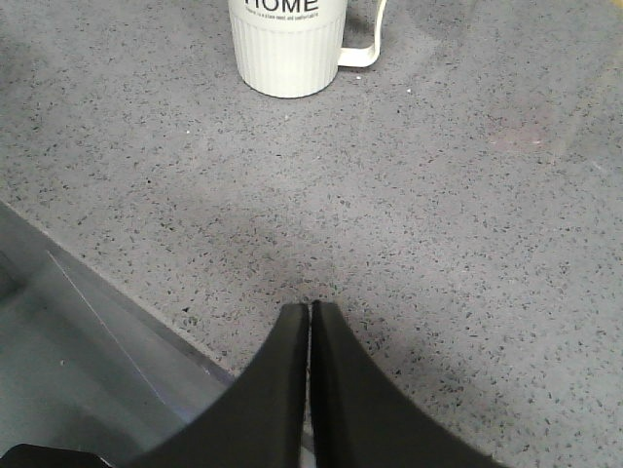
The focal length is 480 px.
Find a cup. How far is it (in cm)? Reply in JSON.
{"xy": [290, 53], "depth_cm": 29.7}
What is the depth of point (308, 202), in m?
0.291
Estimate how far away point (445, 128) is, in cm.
33.3
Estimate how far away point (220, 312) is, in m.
0.247
